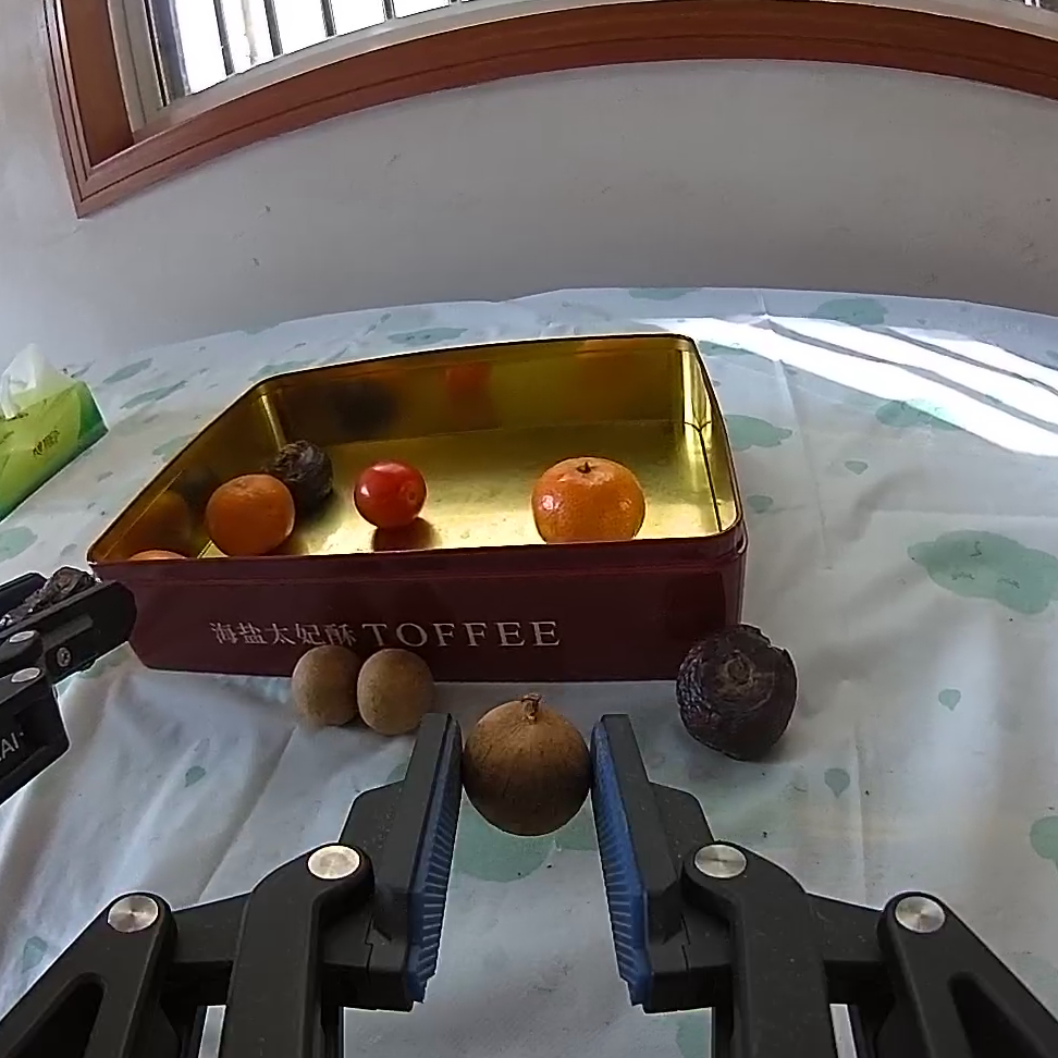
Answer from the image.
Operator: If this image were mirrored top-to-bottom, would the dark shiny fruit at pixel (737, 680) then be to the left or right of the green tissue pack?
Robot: right
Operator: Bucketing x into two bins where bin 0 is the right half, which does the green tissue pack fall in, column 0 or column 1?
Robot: column 1
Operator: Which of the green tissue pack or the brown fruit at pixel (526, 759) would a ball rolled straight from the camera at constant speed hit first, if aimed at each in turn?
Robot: the brown fruit
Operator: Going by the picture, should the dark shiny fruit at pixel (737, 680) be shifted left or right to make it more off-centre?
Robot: right
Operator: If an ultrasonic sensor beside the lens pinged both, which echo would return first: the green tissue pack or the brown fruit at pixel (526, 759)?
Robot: the brown fruit
